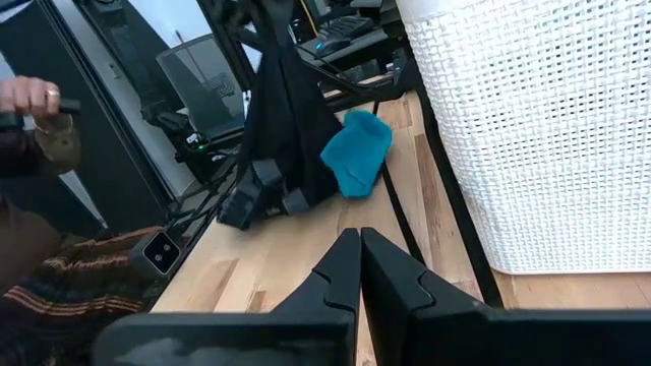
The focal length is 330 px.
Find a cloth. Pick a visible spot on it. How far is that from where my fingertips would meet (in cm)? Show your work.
Where the fingertips would meet: at (362, 240), depth ≈ 10.9 cm
Cloth: at (353, 154), depth ≈ 40.1 cm
Forward = object depth - fingertip depth = 40.1 - 10.9 = 29.2 cm
Right of the fingertips ≈ 1.7 cm
Down from the fingertips ≈ -5.5 cm
Total distance = √(forward² + right² + down²) = √(29.2² + 1.7² + (-5.5)²) = 29.8 cm
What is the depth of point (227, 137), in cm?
81.6
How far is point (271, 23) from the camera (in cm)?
39.8
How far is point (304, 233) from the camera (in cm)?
39.6
